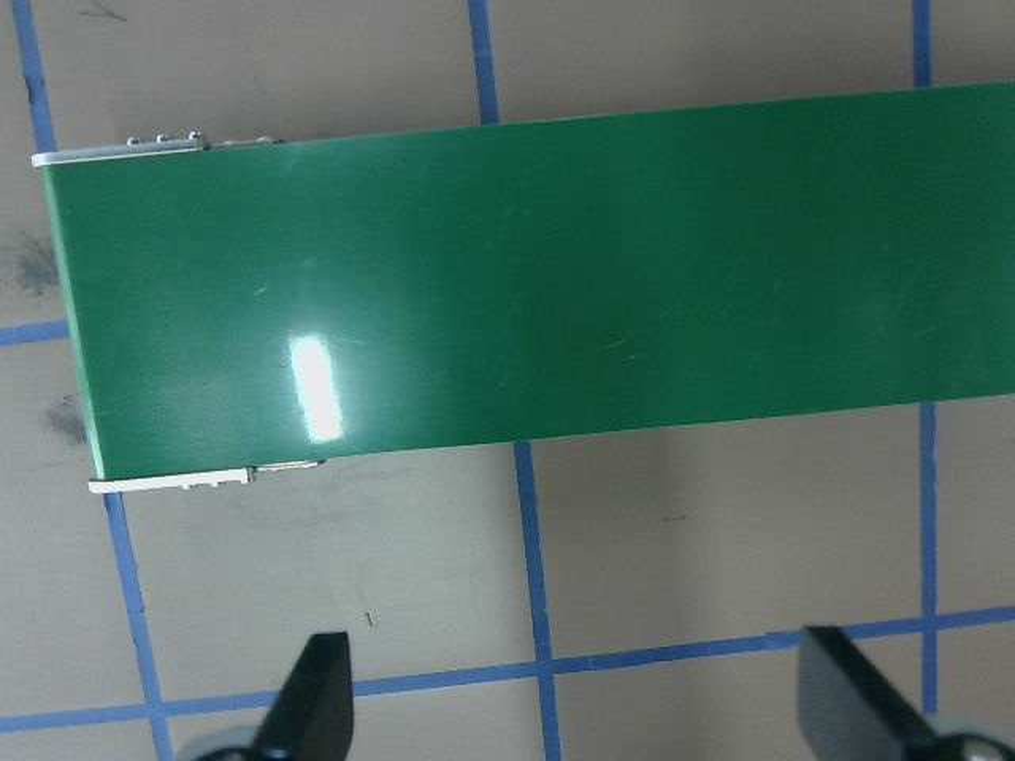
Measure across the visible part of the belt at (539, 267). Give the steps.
Physical span ≈ 14.9 cm
Endpoints: (523, 125), (559, 436)
Span in pixels = √((559 - 523)² + (436 - 125)²) = 313 px
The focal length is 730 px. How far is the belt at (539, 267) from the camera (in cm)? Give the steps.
Depth = focal length × physical span / span in pixels = 730 × 14.9 / 313 = 34.8 cm
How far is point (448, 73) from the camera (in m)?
0.401
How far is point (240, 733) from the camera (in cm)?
45.3
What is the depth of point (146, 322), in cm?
34.8
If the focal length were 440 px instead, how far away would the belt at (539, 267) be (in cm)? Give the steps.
Depth = focal length × physical span / span in pixels = 440 × 14.9 / 313 = 20.9 cm
